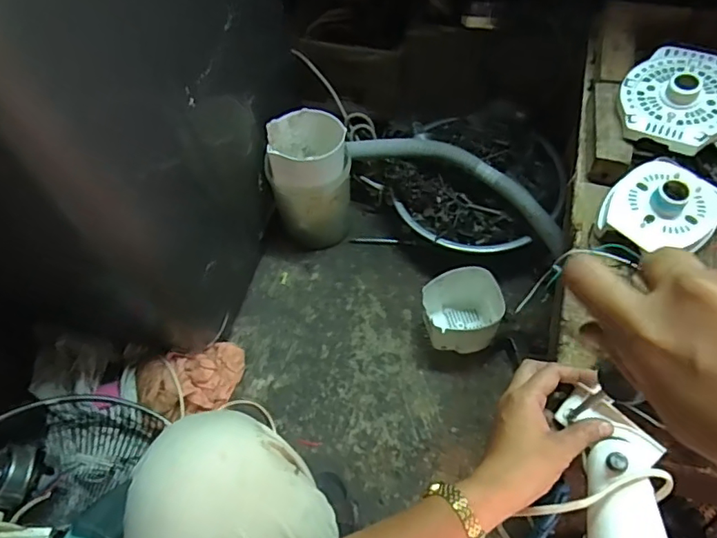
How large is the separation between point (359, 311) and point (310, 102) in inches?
15.84

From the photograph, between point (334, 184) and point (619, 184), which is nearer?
point (619, 184)

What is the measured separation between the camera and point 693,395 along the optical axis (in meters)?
0.191

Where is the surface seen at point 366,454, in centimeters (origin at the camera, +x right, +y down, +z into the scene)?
(1.2, 27.8, 79.6)

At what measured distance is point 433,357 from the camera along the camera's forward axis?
876 millimetres

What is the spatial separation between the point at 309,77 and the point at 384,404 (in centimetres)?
59.1

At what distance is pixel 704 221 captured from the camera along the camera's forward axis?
544mm

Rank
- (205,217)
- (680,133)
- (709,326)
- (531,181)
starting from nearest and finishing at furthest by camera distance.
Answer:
1. (709,326)
2. (680,133)
3. (205,217)
4. (531,181)

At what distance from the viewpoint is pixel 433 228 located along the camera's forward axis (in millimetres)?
908

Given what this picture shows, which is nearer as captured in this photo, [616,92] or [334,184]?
[616,92]

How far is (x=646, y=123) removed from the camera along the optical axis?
58.5cm

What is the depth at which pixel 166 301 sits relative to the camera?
788 mm

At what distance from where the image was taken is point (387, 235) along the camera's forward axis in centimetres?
99.1

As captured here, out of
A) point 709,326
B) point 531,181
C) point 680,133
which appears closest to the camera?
point 709,326

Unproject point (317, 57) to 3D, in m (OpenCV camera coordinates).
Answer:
(-0.073, -0.376, 0.947)

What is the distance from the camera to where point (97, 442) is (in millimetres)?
781

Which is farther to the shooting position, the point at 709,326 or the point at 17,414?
the point at 17,414

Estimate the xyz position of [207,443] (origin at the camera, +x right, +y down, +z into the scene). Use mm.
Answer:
(-99, 115, 349)

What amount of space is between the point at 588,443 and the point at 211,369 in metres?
0.579

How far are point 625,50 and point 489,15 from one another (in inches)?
9.75

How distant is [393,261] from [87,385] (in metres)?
0.542

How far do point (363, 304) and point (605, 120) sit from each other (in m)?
0.477

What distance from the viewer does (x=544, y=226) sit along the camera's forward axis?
2.758ft
